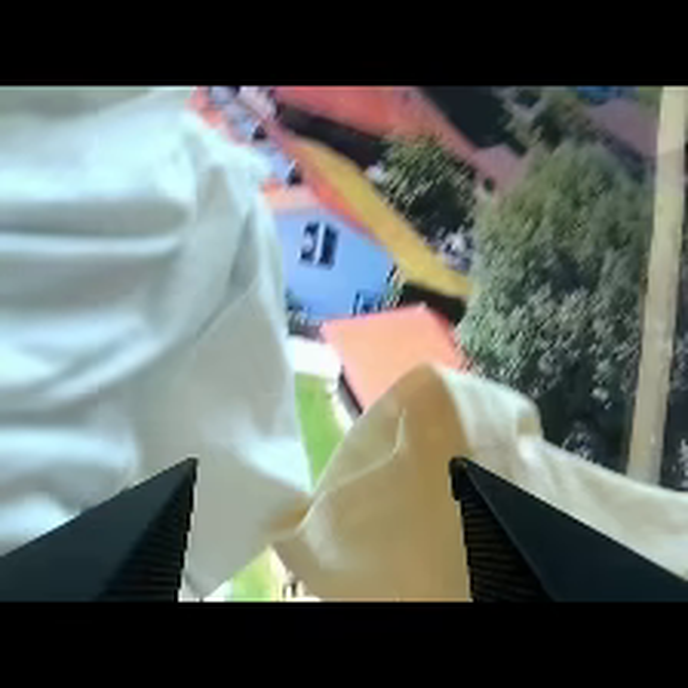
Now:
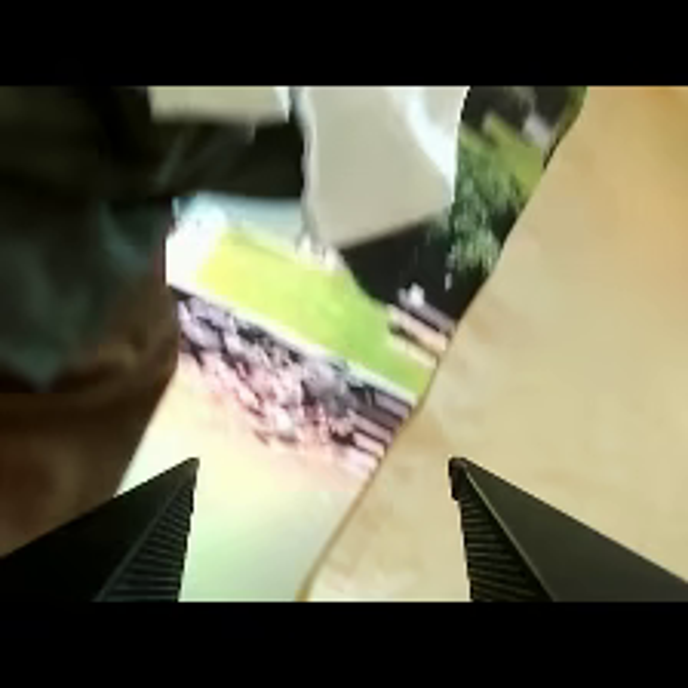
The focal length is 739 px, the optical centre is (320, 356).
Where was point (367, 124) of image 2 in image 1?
[227, 503]
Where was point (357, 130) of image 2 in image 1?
[221, 511]
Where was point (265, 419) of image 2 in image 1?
out of view
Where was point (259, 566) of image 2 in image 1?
out of view
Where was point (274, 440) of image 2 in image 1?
out of view
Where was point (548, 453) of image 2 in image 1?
out of view
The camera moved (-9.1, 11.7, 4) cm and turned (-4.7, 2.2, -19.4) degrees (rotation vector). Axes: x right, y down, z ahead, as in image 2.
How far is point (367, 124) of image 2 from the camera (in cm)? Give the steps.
In image 1: (227, 503)
Lens distortion: small
Corrected for the turn = (227, 503) rotated by (4.7, -2.2, 19.4) degrees = (166, 399)
Parallax in y = 399 − 124 = 275 px
Pixels from centre = 399 − 356 = 43 px
Depth = (focal length × move down − pixels from centre × move ahead) ÷ parallax = (739 × 11.7 − 43 × 4) ÷ 275 = (8646.3 − 172) ÷ 275 = 8474.3 ÷ 275 = 30.8 cm
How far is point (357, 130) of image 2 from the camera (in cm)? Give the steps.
In image 1: (221, 511)
Lens distortion: small
Corrected for the turn = (221, 511) rotated by (4.7, -2.2, 19.4) degrees = (158, 405)
Parallax in y = 405 − 130 = 275 px
Pixels from centre = 405 − 356 = 49 px
Depth = (focal length × move down − pixels from centre × move ahead) ÷ parallax = (739 × 11.7 − 49 × 4) ÷ 275 = (8646.3 − 196) ÷ 275 = 8450.3 ÷ 275 = 30.7 cm
